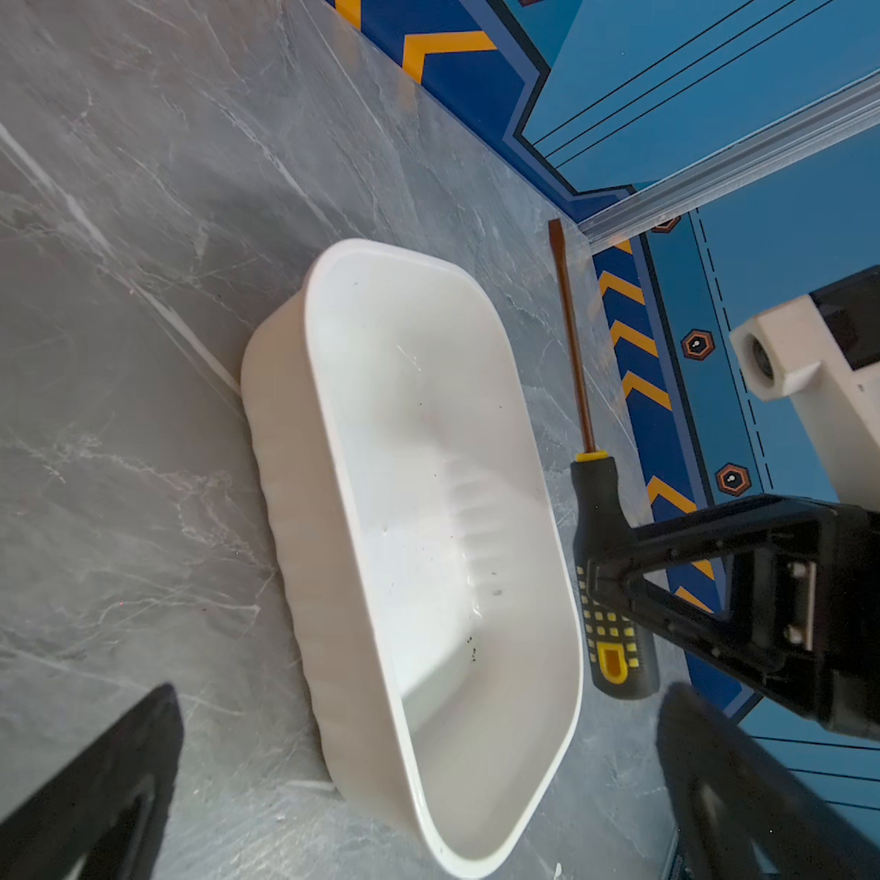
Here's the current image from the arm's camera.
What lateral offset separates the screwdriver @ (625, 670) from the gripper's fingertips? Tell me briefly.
8.1 cm right.
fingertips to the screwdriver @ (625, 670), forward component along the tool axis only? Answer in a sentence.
The screwdriver @ (625, 670) is 7.5 cm ahead.
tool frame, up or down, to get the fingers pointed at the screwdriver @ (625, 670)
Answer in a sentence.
Move the gripper down.
